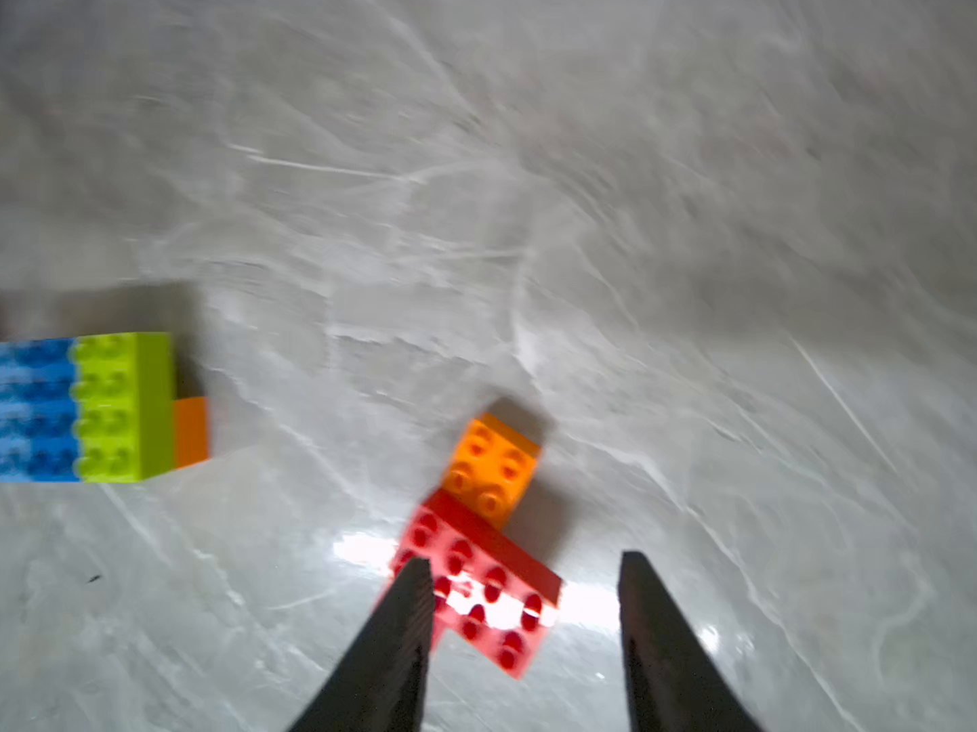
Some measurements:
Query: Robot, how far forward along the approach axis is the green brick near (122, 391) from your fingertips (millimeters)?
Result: 107 millimeters
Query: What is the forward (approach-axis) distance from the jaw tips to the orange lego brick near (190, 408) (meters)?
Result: 0.127 meters
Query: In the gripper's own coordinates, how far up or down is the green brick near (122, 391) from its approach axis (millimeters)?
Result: down 30 millimeters
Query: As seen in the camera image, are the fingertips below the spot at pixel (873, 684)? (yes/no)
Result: no
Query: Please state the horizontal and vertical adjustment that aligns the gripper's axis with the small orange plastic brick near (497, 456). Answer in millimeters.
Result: left 8 millimeters, down 44 millimeters
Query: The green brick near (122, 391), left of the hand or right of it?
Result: left
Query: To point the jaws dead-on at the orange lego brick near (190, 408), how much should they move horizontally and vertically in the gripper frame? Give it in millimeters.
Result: left 168 millimeters, down 53 millimeters
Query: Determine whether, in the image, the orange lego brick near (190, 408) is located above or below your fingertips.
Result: above
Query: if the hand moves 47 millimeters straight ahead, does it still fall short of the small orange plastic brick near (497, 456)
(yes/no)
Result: yes
